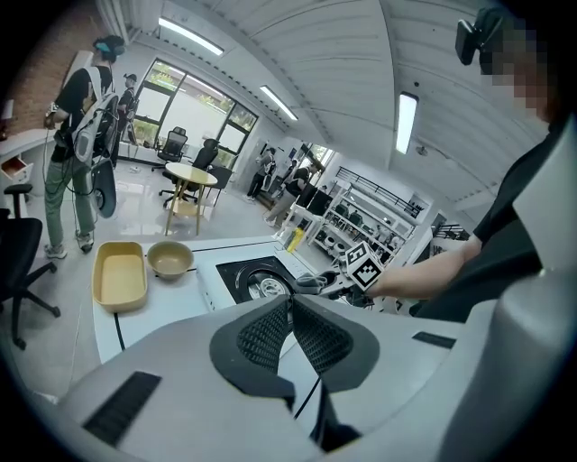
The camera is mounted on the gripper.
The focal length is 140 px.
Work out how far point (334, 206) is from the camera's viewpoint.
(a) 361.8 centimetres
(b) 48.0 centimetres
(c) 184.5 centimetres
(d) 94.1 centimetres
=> (a) 361.8 centimetres
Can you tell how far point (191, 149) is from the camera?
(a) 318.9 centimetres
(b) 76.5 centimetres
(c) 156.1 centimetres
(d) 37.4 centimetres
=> (a) 318.9 centimetres
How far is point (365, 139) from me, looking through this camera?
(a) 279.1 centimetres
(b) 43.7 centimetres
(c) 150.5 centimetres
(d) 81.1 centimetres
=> (a) 279.1 centimetres
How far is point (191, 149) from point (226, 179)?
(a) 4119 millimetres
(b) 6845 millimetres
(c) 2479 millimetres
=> (c) 2479 millimetres
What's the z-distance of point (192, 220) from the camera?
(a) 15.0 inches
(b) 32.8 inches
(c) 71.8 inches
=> (c) 71.8 inches
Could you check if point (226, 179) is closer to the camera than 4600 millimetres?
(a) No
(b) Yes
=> (b) Yes
